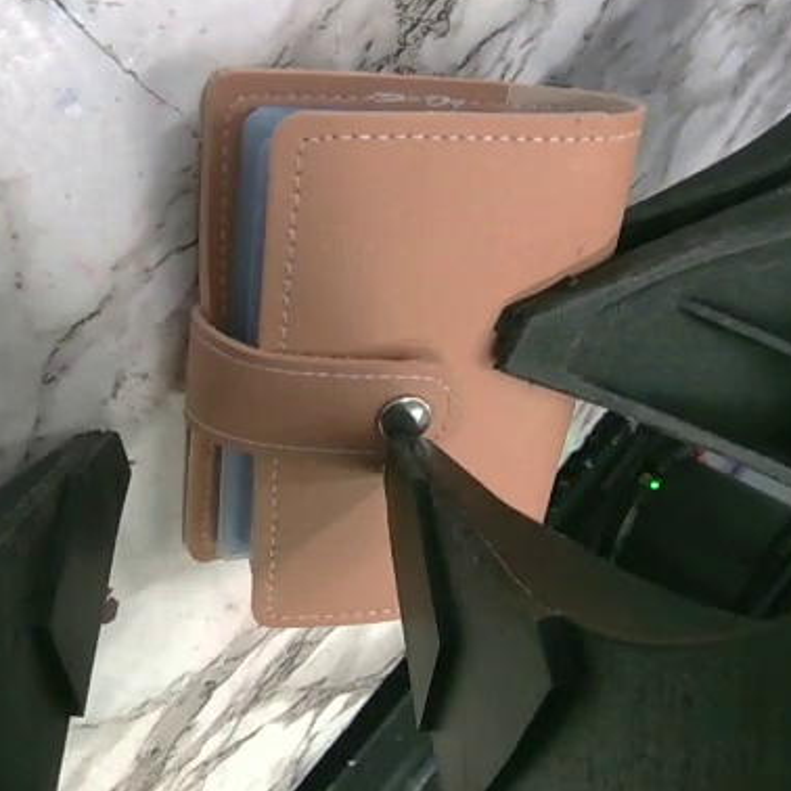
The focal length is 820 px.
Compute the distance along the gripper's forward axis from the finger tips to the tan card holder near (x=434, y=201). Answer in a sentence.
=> In the pointing direction, the distance still to close between the jaws and the tan card holder near (x=434, y=201) is 2.6 cm.
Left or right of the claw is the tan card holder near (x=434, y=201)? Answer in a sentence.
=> Relative to the end effector, the tan card holder near (x=434, y=201) falls on the right.
